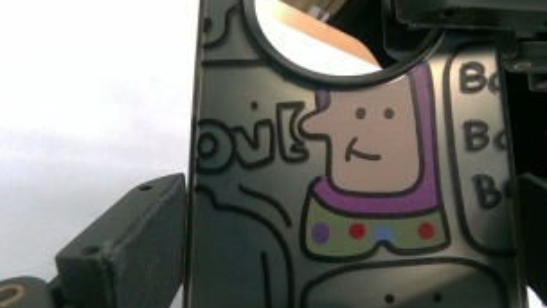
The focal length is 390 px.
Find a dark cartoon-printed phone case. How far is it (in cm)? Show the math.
Location: (353, 303)
Edge pixels: (191, 190), (510, 190)
Apparent size = 510 - 191 = 319 px
Real size ≈ 7.2 cm
Distance = focal length × real size / apparent size = 390 × 7.2 / 319 = 8.8 cm
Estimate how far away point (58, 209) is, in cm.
14.0
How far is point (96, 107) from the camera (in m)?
0.18
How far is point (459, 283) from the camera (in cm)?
8.3
